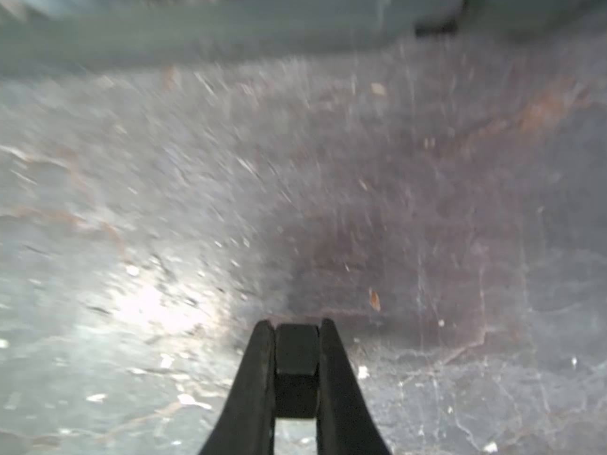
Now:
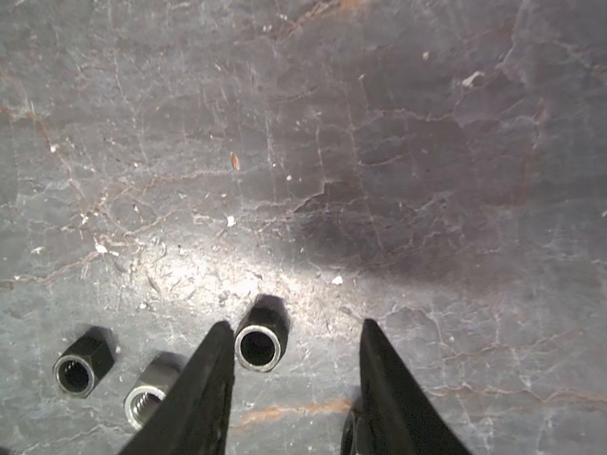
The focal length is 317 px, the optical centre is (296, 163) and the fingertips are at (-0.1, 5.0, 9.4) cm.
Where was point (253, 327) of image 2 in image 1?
out of view
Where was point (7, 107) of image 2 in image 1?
[73, 213]
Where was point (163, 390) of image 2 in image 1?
out of view
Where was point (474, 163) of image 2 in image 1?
out of view
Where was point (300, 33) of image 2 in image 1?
[470, 152]
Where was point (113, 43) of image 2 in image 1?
[228, 145]
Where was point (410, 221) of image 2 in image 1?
[585, 381]
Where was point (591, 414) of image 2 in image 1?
out of view
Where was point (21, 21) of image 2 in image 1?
[104, 108]
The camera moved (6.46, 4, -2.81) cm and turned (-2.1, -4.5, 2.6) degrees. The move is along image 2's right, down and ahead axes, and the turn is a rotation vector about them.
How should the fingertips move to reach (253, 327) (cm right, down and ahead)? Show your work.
Match in image 1: out of view, so can't triangulate
Depth by eye ≈ 13.2 cm
Right of the camera ≈ -1.8 cm
Down from the camera ≈ 6.4 cm
From the fingertips = (right, down, depth) - fingertips = (-1.8, 6.4, 13.2) - (-0.1, 5.0, 9.4) = (-1.7, 1.4, 3.8) cm
Between the fingers? no
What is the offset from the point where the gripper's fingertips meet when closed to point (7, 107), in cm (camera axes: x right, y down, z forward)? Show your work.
Match in image 1: (73, 213)
Lens distortion: small
Corrected for the turn = (73, 213) rotated by (2.1, 4.5, -2.6) degrees = (111, 208)
Parallax in x = 111 - 7 = 104 px
Pixels from centre = 111 - 296 = -185 px
Depth = (focal length * move right - pixels from centre * move ahead) / parallax = (317 * 6.46 - (-185) * (-2.81)) / 104 = (2047.82 - 519.85) / 104 = 1527.97 / 104 = 14.7 cm
Right of the camera ≈ -13.5 cm
Down from the camera ≈ -2.4 cm
From the fingertips = (right, down, depth) - fingertips = (-13.5, -2.4, 14.7) - (-0.1, 5.0, 9.4) = (-13.4, -7.4, 5.3) cm
Between the fingers? no
